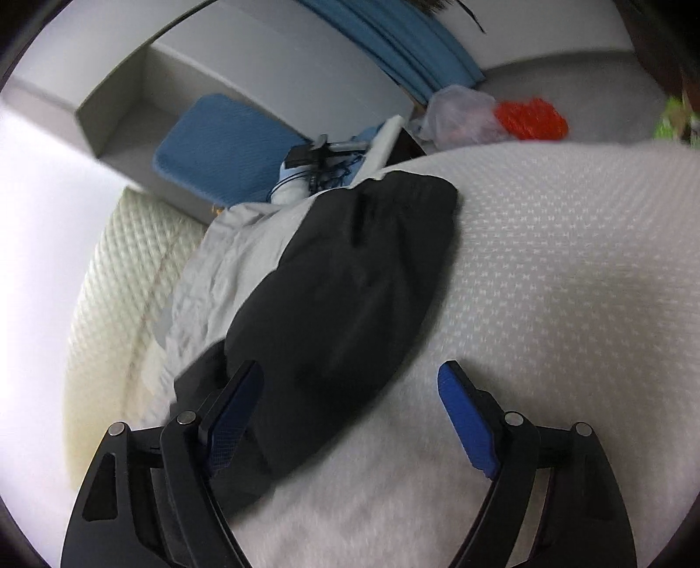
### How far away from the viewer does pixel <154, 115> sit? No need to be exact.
31 in

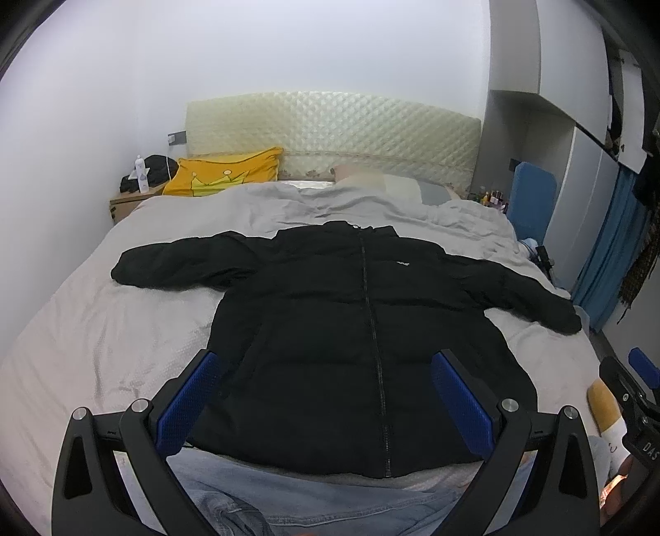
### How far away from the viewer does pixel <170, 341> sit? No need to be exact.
17 in

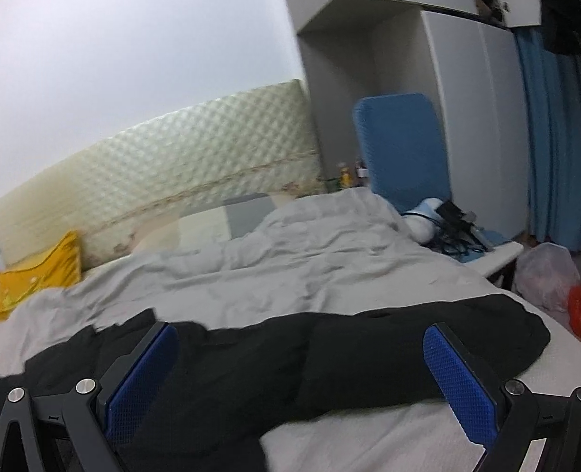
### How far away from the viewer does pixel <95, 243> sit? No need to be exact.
43 in

